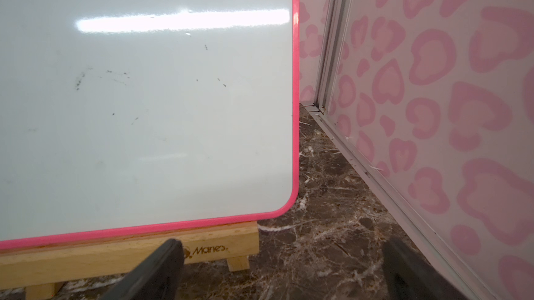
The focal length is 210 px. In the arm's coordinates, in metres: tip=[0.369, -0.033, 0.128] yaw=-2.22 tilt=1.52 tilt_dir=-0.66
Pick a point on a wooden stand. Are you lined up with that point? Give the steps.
Wooden stand: at (37, 269)
Spot straight below the gripper: below the picture
Offset right in the picture: about -0.160 m
Offset up in the picture: about 0.019 m
Picture right, in the arm's axes = (cos(yaw), sin(yaw)) = (cos(-2.22), sin(-2.22)) = (-0.605, -0.797)
Picture up, in the arm's axes = (-sin(yaw), cos(yaw)) = (0.797, -0.605)
Move = offset right * picture right + offset up * picture up = -0.160 * (-0.605, -0.797) + 0.019 * (0.797, -0.605) = (0.112, 0.116) m
New position = tip + move = (0.369, -0.033) + (0.112, 0.116) = (0.481, 0.083) m
Distance to move = sqrt(0.112^2 + 0.116^2) = 0.161 m
Lined up (within 0.02 m)? 0.161 >= 0.02, so no
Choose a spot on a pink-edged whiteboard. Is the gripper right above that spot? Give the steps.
Pink-edged whiteboard: at (143, 47)
Spot straight below the gripper: below the picture
Offset right in the picture: about -0.103 m
Offset up in the picture: about 0.100 m
Picture right, in the arm's axes = (cos(yaw), sin(yaw)) = (cos(-2.22), sin(-2.22)) = (-0.605, -0.797)
Picture up, in the arm's axes = (-sin(yaw), cos(yaw)) = (0.797, -0.605)
Move = offset right * picture right + offset up * picture up = -0.103 * (-0.605, -0.797) + 0.100 * (0.797, -0.605) = (0.142, 0.022) m
New position = tip + move = (0.369, -0.033) + (0.142, 0.022) = (0.511, -0.011) m
Distance to move = sqrt(0.142^2 + 0.022^2) = 0.144 m
Lined up (within 0.02 m)? 0.144 >= 0.02, so no
